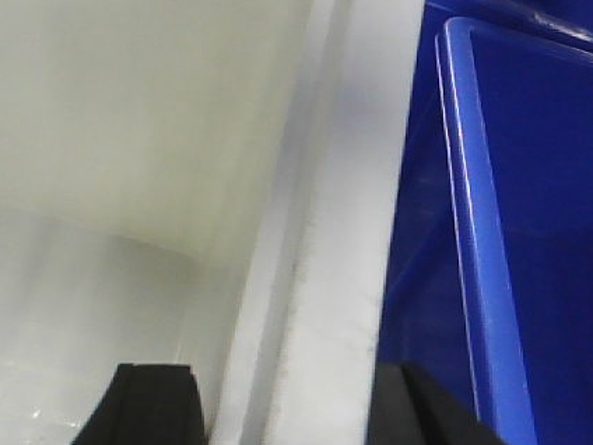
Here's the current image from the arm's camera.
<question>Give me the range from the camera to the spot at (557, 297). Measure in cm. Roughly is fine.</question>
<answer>54 centimeters, roughly.</answer>
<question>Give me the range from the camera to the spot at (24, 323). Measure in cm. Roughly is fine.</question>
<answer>30 centimeters, roughly.</answer>
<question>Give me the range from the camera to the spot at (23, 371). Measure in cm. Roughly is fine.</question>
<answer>29 centimeters, roughly.</answer>
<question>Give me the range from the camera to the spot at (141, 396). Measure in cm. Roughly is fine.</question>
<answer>10 centimeters, roughly.</answer>
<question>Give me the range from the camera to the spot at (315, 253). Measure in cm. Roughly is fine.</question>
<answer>11 centimeters, roughly.</answer>
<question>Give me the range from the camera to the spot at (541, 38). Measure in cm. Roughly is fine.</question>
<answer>45 centimeters, roughly.</answer>
